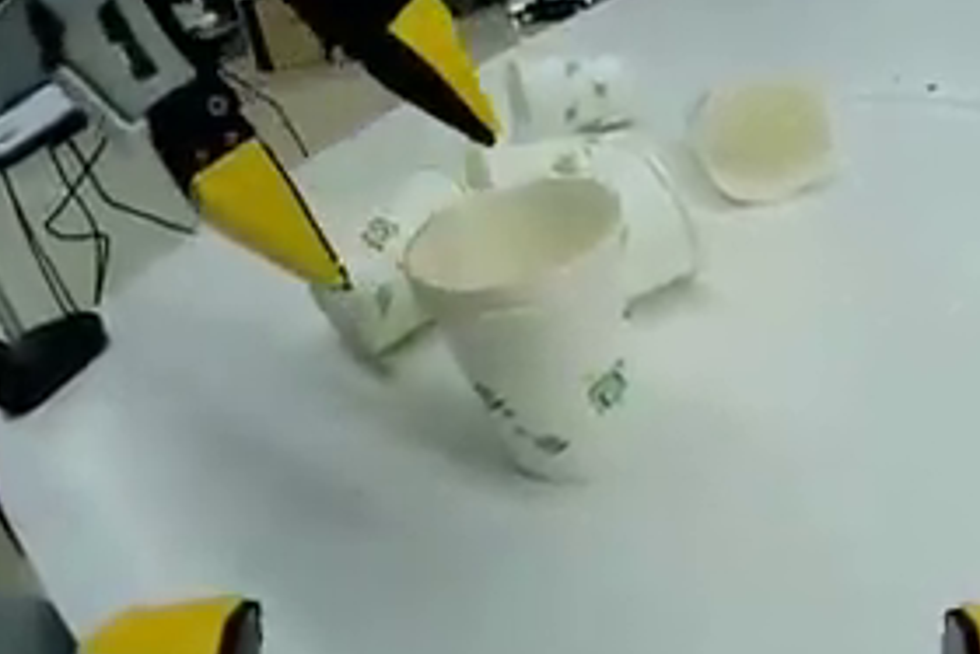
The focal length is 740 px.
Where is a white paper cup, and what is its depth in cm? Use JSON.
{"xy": [547, 337], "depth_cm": 22.5}
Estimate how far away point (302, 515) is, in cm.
26.8
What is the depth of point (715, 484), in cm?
25.0
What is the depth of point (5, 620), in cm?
21.7
